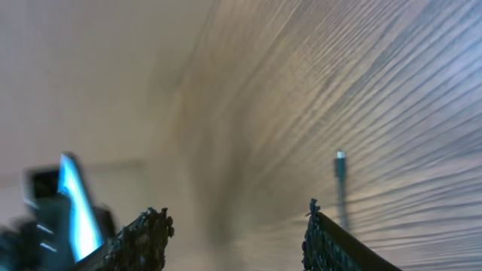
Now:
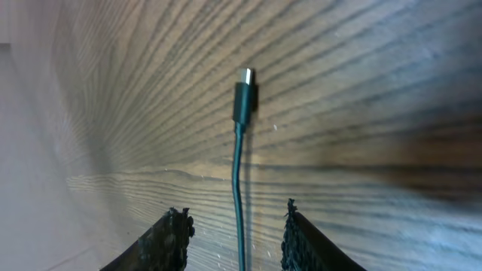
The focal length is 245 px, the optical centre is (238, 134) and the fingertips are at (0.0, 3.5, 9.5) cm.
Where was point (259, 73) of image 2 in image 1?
[346, 152]
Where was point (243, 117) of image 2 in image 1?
[341, 174]
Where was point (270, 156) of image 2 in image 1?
[359, 194]
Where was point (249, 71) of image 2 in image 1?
[341, 152]
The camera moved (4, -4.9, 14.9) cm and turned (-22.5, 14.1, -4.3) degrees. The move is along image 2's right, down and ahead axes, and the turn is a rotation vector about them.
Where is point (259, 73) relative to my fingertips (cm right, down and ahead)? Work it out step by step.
Same point in image 1: (346, 152)
Lens distortion: small
Without the rotation = (346, 152) rotated by (22.5, -14.1, 4.3) degrees = (284, 61)
Shift in x = 284 - 259 = 25 px
Pixels from centre = 284 - 238 = 46 px
Depth = (focal length · move right - pixels from centre · move ahead) / shift = (245 · 4 - 46 · 14.9) / 25 = (980 - 685.4) / 25 = 294.6 / 25 = 11.8 cm
Right of the camera = (x - centre x) · depth / focal length = (259 - 238) · 11.8 / 245 = 1.0 cm
Down from the camera = (y - centre y) · depth / focal length = (73 - 134) · 11.8 / 245 = -2.9 cm
Offset = (right, down, depth) - fingertips = (1.0, -2.9, 11.8) - (0.0, 3.5, 9.5) = (1.0, -6.4, 2.3) cm
Between the fingers? no
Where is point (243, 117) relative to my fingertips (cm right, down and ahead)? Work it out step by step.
Same point in image 1: (341, 174)
Lens distortion: small
Without the rotation = (341, 174) rotated by (22.5, -14.1, 4.3) degrees = (276, 82)
Shift in y = 82 - 117 = -35 px
Pixels from centre = 82 - 134 = -52 px
Depth = (focal length · move down - pixels from centre · move ahead) / shift = (245 · (-4.9) - (-52) · 14.9) / (-35) = (-1200.5 - (-774.8)) / (-35) = -425.7 / (-35) = 12.2 cm
Right of the camera = (x - centre x) · depth / focal length = (243 - 238) · 12.2 / 245 = 0.2 cm
Down from the camera = (y - centre y) · depth / focal length = (117 - 134) · 12.2 / 245 = -0.8 cm
Offset = (right, down, depth) - fingertips = (0.2, -0.8, 12.2) - (0.0, 3.5, 9.5) = (0.2, -4.3, 2.7) cm
Between the fingers? no
